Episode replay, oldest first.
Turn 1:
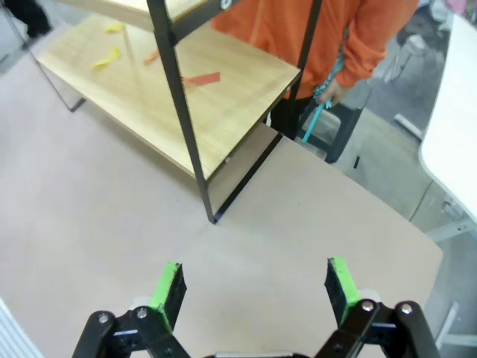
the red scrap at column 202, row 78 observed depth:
314mm.
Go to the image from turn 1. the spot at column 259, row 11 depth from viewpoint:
485mm.
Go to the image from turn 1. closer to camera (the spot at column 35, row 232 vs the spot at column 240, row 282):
The spot at column 240, row 282.
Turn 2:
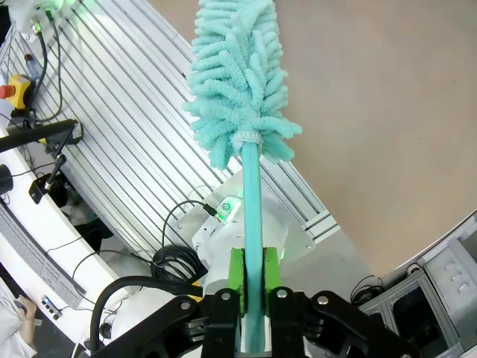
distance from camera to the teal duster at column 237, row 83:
152mm.
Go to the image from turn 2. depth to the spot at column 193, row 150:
561mm.
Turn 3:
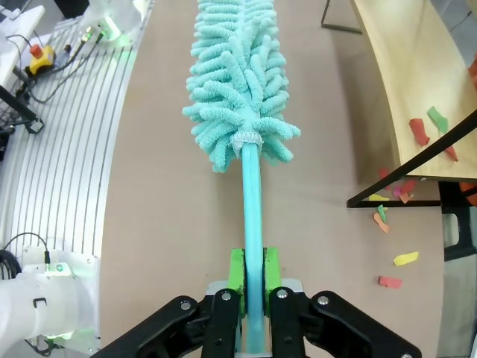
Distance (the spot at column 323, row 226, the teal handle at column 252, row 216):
270mm.
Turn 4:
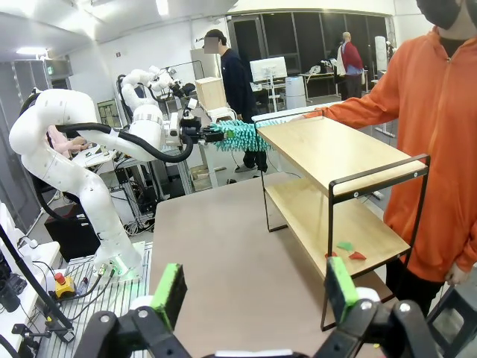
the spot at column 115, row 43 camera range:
4228mm.
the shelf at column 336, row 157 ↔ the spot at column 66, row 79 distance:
5534mm.
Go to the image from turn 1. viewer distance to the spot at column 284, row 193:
423mm.
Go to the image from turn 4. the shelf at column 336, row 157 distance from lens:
448mm.
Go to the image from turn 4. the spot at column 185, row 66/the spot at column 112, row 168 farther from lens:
The spot at column 185, row 66.
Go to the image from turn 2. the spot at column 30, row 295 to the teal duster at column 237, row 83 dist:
1240mm.
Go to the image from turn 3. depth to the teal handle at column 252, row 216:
141mm.
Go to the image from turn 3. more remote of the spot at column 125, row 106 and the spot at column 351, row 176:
The spot at column 125, row 106.
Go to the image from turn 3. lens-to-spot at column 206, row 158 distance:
431mm.
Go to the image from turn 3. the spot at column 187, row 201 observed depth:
419mm.
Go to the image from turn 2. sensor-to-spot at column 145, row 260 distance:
680mm.
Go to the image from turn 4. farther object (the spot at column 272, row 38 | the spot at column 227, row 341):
The spot at column 272, row 38.
